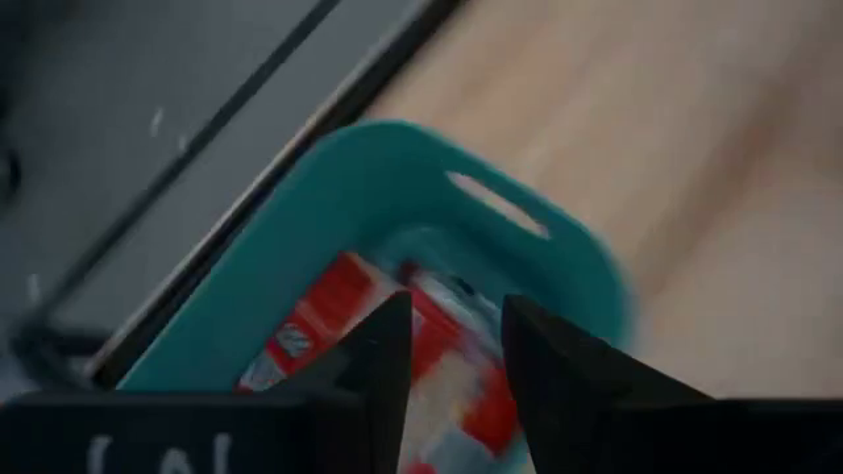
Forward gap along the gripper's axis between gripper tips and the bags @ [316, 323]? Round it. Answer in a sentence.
Depth-wise, along the approach, the bags @ [316, 323] lies in front of the fingers by 16 cm.
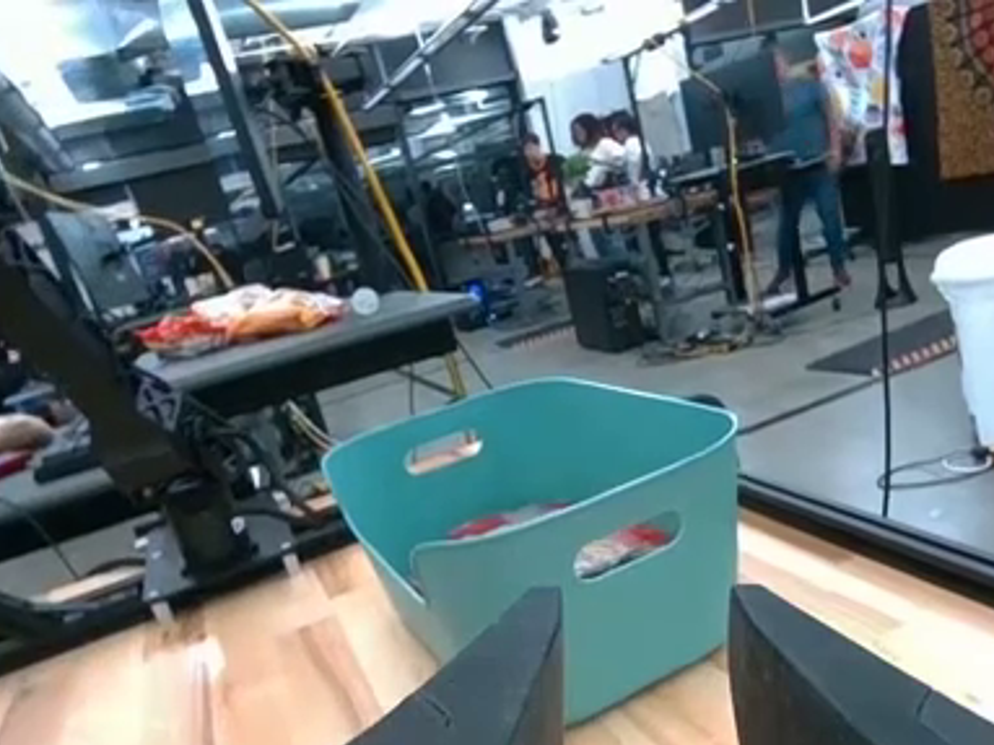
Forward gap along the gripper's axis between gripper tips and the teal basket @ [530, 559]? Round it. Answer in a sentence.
Depth-wise, along the approach, the teal basket @ [530, 559] lies in front of the fingers by 24 cm.
